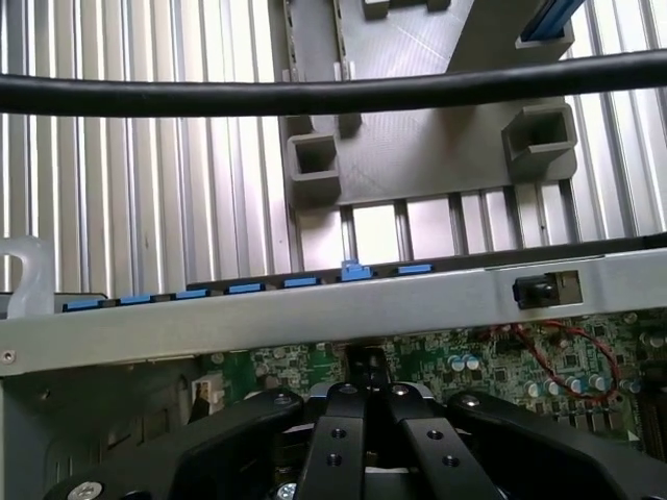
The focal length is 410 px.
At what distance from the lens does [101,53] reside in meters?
0.325

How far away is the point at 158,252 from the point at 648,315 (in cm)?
33.9

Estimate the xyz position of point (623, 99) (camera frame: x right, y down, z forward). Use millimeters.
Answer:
(216, -116, 302)

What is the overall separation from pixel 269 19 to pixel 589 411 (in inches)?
14.14

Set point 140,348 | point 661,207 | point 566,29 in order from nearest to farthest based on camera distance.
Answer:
point 140,348
point 566,29
point 661,207

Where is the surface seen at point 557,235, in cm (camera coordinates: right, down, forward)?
(16.0, -1.3, 29.1)

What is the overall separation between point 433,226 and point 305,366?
0.435 ft

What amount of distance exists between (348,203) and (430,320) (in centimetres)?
18.6

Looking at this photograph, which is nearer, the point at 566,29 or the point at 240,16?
the point at 566,29

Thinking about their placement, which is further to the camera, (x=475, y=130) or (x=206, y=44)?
(x=206, y=44)

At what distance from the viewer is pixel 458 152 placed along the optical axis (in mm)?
295

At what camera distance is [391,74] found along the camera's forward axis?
303 mm

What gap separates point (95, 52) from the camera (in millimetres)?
326

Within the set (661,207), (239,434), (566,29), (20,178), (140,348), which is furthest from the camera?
(20,178)

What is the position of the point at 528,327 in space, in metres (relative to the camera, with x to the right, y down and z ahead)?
(0.127, 0.047, 0.264)

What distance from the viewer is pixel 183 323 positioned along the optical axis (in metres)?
0.124

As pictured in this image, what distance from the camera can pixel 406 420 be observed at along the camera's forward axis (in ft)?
0.308

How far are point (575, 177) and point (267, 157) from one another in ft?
0.746

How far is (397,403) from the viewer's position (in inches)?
4.16

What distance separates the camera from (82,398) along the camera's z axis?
165 millimetres

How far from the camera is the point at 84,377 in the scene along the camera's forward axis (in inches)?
6.59

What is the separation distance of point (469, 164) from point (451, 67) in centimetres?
6.9

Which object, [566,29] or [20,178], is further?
[20,178]
